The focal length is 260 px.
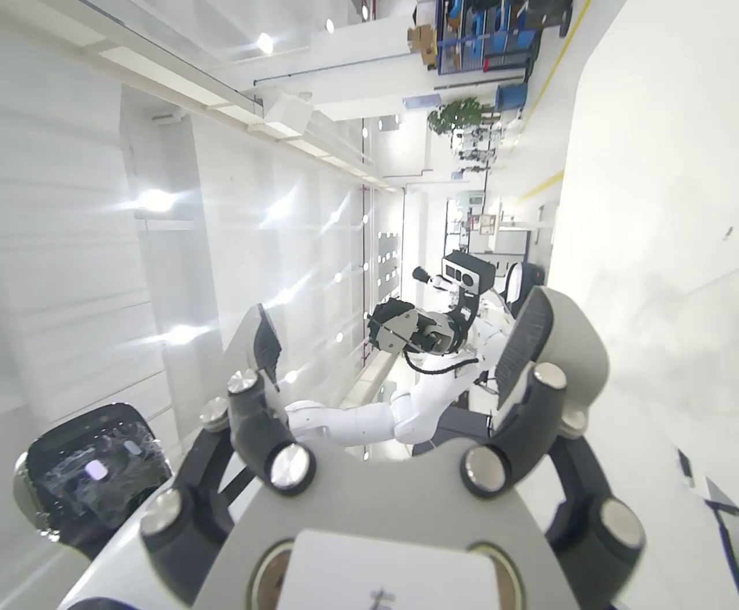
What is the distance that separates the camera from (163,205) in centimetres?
382.0

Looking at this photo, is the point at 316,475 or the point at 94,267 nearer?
the point at 316,475

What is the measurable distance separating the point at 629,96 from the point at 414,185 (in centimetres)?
724.5

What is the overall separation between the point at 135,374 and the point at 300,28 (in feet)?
20.765

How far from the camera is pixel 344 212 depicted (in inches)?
280.57

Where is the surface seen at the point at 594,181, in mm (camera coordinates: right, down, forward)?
(379, -195, 482)

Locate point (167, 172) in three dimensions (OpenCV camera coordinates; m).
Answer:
(-3.464, -1.745, 3.984)

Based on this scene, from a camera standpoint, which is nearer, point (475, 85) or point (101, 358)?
point (101, 358)

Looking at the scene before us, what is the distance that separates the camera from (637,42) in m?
0.380

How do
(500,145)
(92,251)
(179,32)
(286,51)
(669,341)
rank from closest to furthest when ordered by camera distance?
(669,341)
(92,251)
(179,32)
(286,51)
(500,145)

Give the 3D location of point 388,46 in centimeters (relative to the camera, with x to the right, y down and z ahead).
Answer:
(-4.4, -369.3, 398.4)

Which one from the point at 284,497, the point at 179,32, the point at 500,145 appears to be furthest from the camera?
the point at 500,145

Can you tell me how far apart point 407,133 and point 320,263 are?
4.006m

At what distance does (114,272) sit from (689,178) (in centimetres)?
501.0

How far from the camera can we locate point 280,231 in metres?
5.392

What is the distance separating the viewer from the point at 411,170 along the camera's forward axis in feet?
22.664

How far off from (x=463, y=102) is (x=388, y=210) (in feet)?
11.760

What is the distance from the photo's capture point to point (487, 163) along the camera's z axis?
19.689 ft

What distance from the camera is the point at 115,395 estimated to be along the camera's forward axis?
3.417m

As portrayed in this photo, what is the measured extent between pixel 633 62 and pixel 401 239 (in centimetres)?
740.4

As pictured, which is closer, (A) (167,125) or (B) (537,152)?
(B) (537,152)

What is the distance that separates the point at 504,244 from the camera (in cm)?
375.6

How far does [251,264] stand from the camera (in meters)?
4.865
